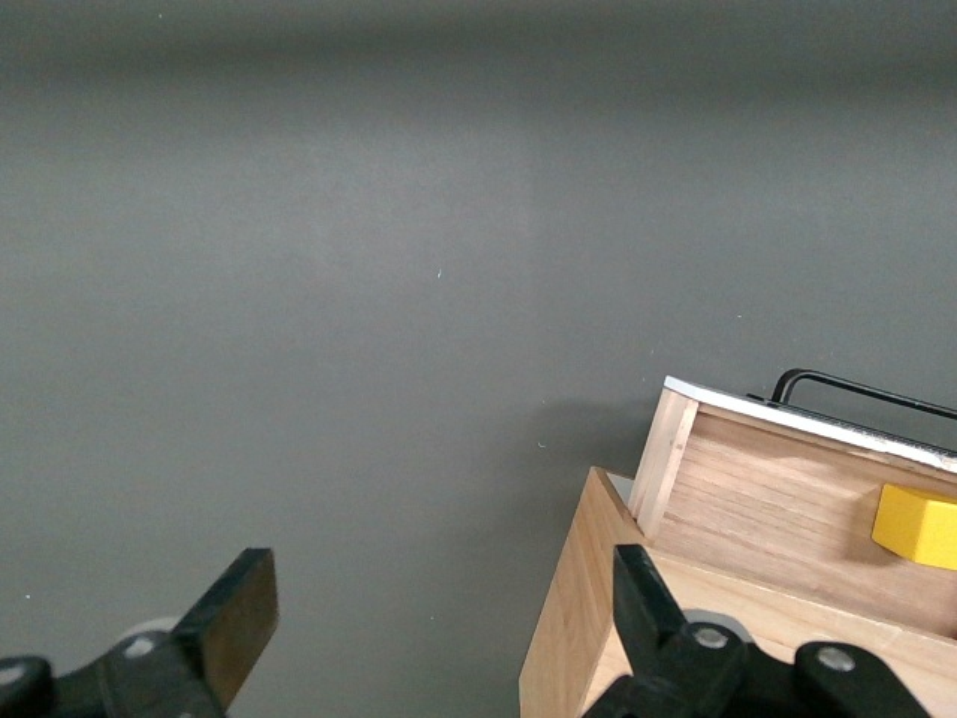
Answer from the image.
Query: Is the smooth yellow block positioned to the left or right of the gripper in this frame?
A) right B) left
Result: A) right
Query: find the forward offset of the smooth yellow block from the fingertips along the approach axis
A) 0.170 meters B) 0.268 meters
Result: B) 0.268 meters
